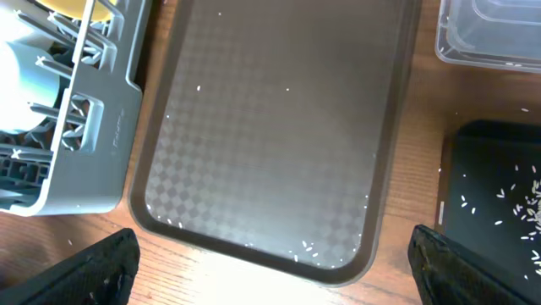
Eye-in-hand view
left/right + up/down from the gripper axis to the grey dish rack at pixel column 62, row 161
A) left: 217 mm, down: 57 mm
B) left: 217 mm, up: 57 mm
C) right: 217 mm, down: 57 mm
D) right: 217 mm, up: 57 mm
A
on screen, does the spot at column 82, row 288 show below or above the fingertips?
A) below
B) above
A
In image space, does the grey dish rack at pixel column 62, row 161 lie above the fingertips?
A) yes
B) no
A
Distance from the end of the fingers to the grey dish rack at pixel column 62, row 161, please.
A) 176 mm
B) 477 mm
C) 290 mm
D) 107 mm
C
